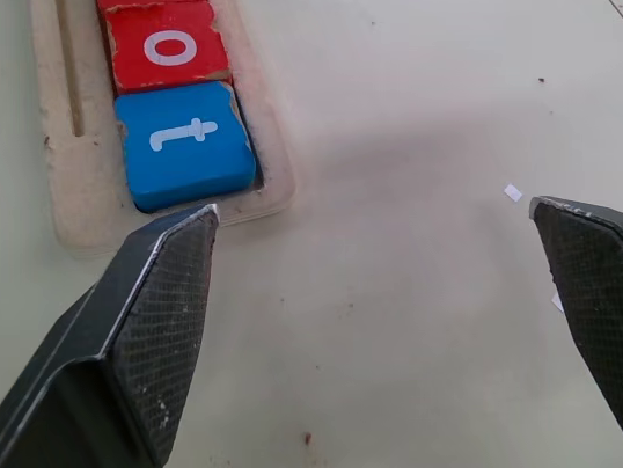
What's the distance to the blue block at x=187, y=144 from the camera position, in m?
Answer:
0.120 m
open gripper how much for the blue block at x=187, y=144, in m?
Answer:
0.031 m
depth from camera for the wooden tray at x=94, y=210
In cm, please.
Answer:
11.0 cm
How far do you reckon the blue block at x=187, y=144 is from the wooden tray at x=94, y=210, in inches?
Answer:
1.1 in
